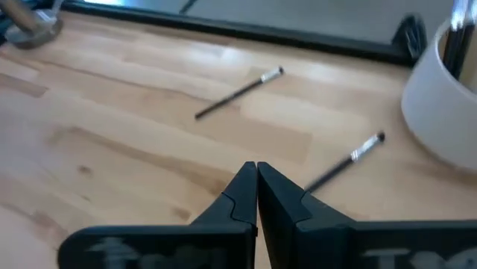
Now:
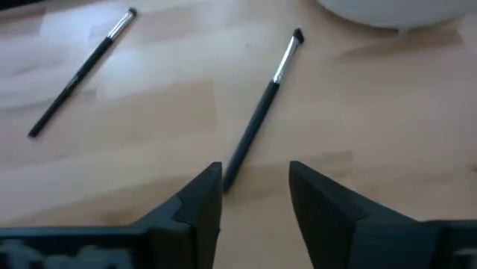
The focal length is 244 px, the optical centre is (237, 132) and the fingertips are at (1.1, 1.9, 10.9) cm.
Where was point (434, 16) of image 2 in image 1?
out of view
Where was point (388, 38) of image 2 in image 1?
[446, 168]
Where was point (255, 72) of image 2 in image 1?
[339, 145]
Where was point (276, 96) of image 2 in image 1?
[347, 167]
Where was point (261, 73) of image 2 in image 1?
[343, 148]
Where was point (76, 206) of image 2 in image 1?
[205, 168]
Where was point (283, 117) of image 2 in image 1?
[346, 181]
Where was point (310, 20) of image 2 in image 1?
[394, 131]
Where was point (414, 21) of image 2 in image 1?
[468, 166]
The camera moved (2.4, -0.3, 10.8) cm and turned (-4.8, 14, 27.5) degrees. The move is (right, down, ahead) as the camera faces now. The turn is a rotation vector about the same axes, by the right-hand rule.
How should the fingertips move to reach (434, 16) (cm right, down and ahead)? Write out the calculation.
In image 1: out of view, so can't triangulate
Estimated depth: about 15.3 cm
Right of the camera: about 12.6 cm
Down from the camera: about -7.3 cm
From the fingertips = (right, down, depth) - fingertips = (12.6, -7.3, 15.3) - (1.1, 1.9, 10.9) = (11.5, -9.2, 4.4) cm
If I closed now, would that point be between the fingertips? no
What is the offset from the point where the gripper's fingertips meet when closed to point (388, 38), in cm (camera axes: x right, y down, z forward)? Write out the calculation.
In image 1: (446, 168)
Lens distortion: small
With the camera's turn undone = (446, 168) rotated by (4.8, -14, -27.5) degrees = (352, 71)
Parallax in x = 352 - 388 = -36 px
Pixels from centre = 352 - 237 = 115 px
Depth = (focal length * move right - pixels from centre * move ahead) / parallax = (244 * 2.4 - 115 * 10.8) / (-36) = (585.6 - 1242) / (-36) = -656.4 / (-36) = 18.2 cm
Right of the camera: about 11.5 cm
Down from the camera: about -7.1 cm
From the fingertips = (right, down, depth) - fingertips = (11.5, -7.1, 18.2) - (1.1, 1.9, 10.9) = (10.4, -9.0, 7.3) cm
If I closed now, would that point be between the fingertips? no
